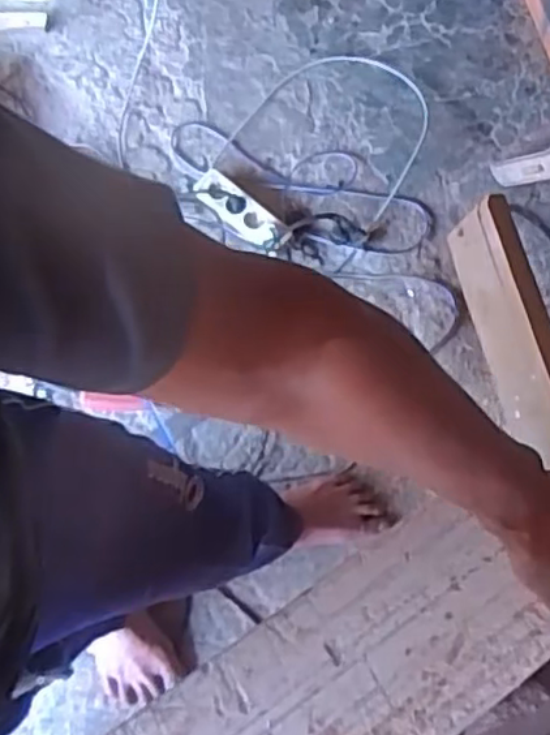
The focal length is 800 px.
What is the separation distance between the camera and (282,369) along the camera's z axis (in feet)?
1.19

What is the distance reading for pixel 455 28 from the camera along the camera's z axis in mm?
1522

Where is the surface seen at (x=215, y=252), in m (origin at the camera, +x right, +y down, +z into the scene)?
(-0.025, -0.052, 0.356)

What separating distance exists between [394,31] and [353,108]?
0.654ft

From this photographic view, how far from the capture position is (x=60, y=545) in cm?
65.8

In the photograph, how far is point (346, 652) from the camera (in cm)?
62.1

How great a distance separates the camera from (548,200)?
1.42 meters

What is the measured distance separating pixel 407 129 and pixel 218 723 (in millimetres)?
1146

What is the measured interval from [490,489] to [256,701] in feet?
0.85

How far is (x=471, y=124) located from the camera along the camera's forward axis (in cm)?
146.4

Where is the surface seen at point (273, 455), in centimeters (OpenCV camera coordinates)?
(0.2, 13.6, 135.9)

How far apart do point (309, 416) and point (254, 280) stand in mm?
77

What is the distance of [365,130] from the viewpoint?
1479mm

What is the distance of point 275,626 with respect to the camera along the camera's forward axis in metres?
0.63

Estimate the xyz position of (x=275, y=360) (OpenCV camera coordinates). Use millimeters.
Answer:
(1, -5, 358)

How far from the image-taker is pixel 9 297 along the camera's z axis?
0.25m

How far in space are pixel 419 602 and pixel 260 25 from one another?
4.191 feet

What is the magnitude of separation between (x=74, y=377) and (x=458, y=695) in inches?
16.91
